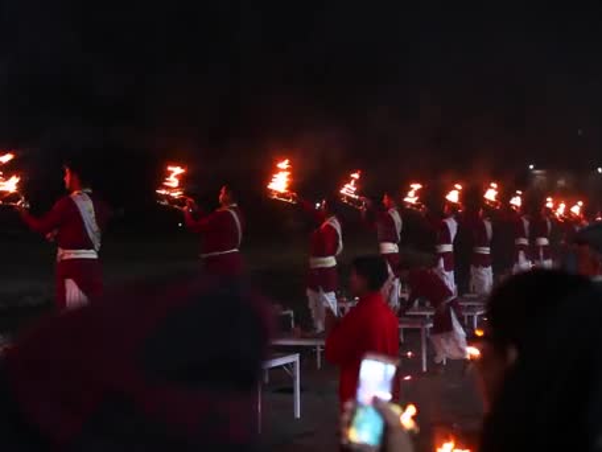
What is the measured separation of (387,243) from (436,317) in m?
2.74

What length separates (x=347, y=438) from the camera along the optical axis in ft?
7.83

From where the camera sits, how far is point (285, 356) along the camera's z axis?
28.9ft

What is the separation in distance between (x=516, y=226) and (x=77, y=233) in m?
13.9

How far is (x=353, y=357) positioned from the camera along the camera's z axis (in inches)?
199

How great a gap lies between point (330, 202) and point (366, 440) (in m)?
11.3

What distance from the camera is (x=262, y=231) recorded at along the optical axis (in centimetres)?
3508

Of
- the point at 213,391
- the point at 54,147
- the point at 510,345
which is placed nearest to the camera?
the point at 213,391

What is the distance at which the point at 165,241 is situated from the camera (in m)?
34.3

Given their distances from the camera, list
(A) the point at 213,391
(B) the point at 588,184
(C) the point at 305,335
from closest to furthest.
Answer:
(A) the point at 213,391 → (C) the point at 305,335 → (B) the point at 588,184

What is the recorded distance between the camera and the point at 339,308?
44.1 feet

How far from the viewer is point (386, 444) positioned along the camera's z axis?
2407mm

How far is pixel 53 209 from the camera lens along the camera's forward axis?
28.3 ft

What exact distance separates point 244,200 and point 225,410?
72.1 feet

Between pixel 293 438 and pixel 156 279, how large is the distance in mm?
6913

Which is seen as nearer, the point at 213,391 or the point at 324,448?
the point at 213,391

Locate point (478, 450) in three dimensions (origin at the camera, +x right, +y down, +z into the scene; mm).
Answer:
(457, 576, 2368)

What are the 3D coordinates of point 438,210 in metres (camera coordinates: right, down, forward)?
(3.12, -0.34, 20.84)

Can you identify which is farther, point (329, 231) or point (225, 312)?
point (329, 231)

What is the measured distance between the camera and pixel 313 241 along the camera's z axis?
516 inches

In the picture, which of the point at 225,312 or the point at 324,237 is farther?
the point at 324,237

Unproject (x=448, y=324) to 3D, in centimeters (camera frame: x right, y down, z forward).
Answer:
(185, 123, 1156)

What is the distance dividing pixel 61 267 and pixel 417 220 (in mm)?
18528
